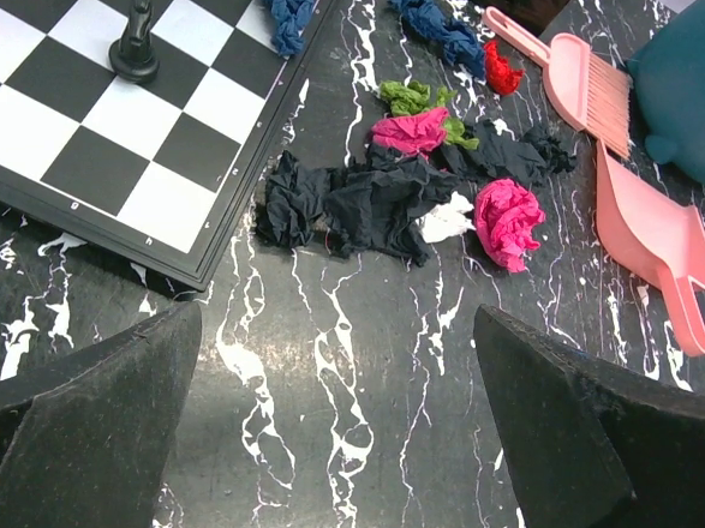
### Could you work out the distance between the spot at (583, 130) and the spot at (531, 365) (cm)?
42.9 centimeters

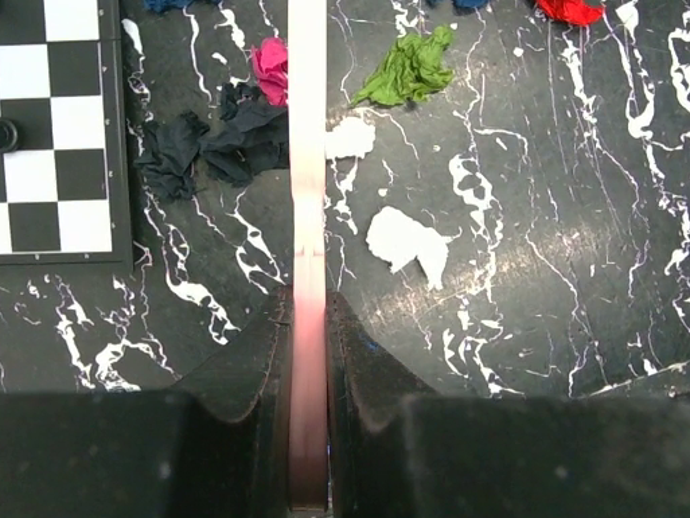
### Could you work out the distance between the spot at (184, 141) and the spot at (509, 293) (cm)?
25.6 centimeters

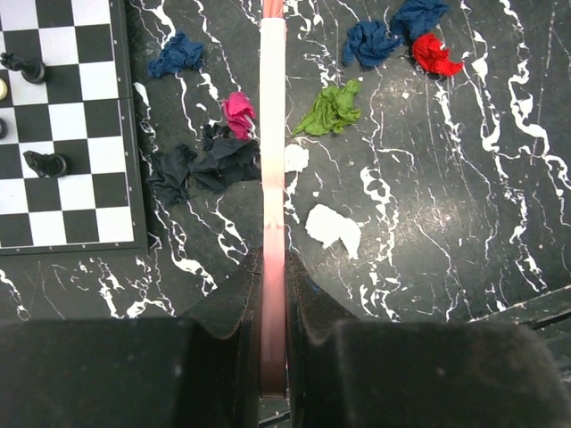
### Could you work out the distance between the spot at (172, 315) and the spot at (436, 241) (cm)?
30.1 centimeters

